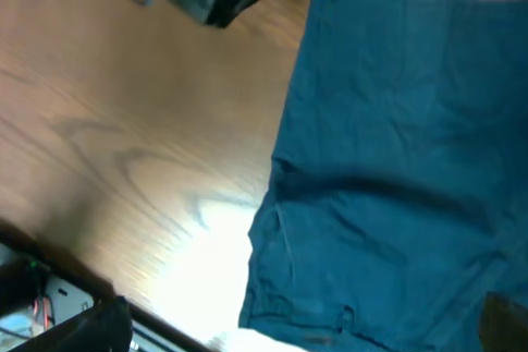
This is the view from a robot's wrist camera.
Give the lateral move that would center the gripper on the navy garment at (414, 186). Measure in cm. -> 12.4 centimetres right, roughly.
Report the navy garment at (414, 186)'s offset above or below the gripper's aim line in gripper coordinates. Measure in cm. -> Go 8.6 centimetres down.
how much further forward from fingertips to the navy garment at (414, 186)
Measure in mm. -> 293 millimetres along the approach axis.
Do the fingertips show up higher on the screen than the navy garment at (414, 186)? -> No.
